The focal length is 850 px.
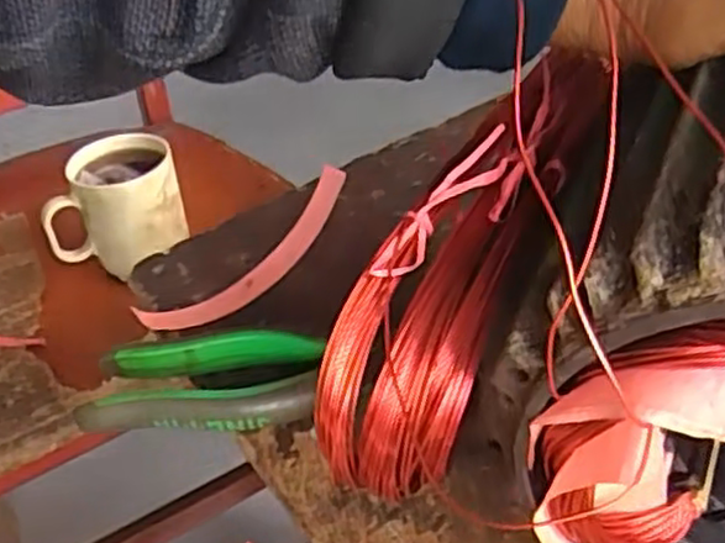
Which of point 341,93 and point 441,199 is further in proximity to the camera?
point 341,93

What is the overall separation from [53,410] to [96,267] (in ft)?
0.480

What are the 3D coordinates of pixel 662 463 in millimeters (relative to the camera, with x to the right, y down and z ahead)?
(89, 57, 253)

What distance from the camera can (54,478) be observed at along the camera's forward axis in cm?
104.0

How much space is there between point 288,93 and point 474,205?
1427mm

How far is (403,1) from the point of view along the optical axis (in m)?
0.237

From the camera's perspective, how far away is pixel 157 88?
0.968m

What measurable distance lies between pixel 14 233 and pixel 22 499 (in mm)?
392

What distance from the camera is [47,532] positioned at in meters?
0.999

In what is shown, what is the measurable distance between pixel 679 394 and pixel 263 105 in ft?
5.077

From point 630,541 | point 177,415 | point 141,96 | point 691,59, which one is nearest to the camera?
point 691,59

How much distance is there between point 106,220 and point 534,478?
0.524m

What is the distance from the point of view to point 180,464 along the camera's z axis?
3.490ft

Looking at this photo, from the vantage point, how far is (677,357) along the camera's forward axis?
186mm

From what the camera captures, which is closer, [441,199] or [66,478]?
[441,199]

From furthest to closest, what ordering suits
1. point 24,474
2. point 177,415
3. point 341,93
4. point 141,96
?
1. point 341,93
2. point 141,96
3. point 24,474
4. point 177,415

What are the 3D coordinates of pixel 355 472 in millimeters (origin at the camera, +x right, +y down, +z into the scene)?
(-2, 65, 274)

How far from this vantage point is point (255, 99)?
1659 millimetres

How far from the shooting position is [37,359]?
66.0 cm

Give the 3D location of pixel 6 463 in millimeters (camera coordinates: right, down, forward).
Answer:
(-249, 134, 593)

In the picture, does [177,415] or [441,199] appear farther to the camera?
[177,415]

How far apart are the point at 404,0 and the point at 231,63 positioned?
0.203 feet

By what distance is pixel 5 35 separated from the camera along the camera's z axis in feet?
0.823
